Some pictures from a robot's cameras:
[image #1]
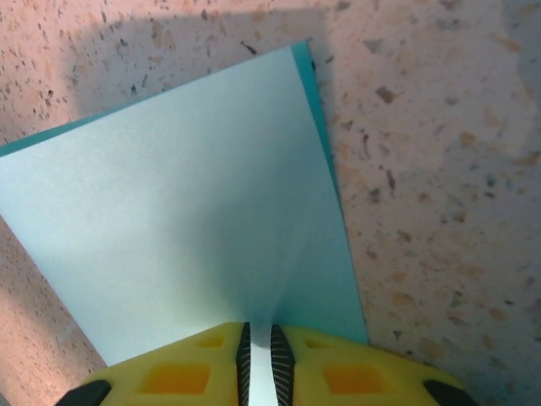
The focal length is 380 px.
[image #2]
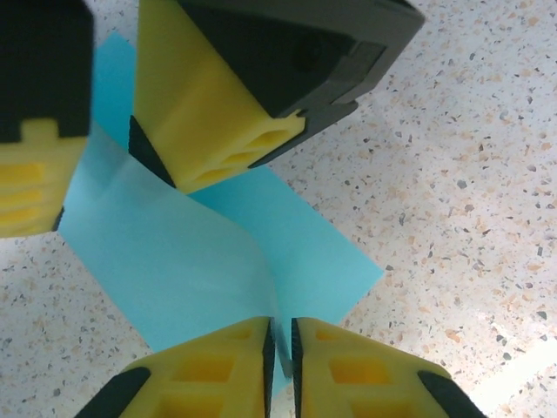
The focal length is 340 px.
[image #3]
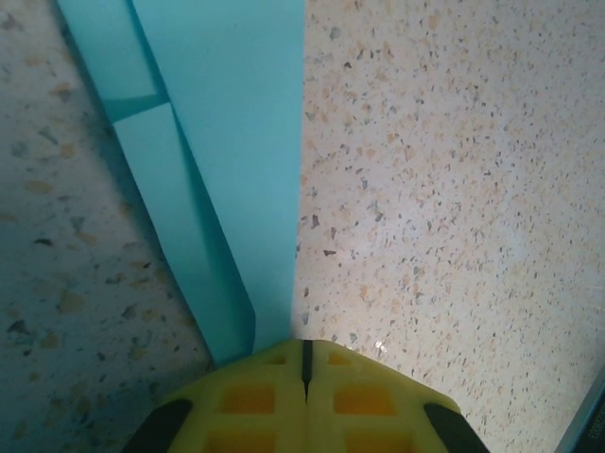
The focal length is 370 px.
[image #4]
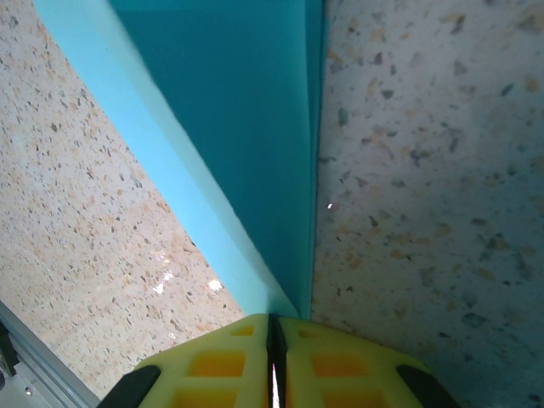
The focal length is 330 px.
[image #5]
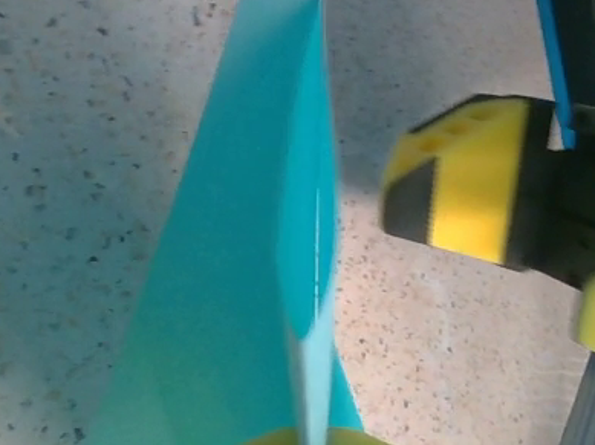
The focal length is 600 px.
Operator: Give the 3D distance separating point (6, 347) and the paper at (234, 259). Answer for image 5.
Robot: Approx. 2.1 inches.
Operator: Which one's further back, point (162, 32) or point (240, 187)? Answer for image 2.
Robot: Point (240, 187).
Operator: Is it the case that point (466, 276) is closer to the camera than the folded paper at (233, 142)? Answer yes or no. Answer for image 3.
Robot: No.
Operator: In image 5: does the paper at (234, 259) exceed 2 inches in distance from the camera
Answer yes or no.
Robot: Yes.
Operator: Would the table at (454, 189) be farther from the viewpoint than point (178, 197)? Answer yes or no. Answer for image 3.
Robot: Yes.
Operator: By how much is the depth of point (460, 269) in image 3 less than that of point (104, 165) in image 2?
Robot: 1.2 inches.
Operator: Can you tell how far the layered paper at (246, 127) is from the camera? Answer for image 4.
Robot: Approx. 2.9 inches.
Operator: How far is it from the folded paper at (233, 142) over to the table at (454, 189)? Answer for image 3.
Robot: Approx. 3.6 inches.
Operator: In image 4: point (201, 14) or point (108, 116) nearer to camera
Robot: Point (201, 14).
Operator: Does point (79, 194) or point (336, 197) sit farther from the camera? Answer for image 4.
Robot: Point (79, 194).
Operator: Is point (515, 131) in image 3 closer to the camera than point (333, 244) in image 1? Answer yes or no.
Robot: No.
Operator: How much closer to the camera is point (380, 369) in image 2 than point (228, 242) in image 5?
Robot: 2.0 inches.
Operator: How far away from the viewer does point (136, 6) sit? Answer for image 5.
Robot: Approx. 6.4 inches.
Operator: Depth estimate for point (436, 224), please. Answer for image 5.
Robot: Approx. 7.5 inches.
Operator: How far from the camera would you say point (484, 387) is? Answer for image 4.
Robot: Approx. 2.5 inches.
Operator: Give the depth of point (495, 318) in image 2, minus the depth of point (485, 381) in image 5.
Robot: -7.7 inches.
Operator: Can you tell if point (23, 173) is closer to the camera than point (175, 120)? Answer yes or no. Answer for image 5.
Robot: Yes.
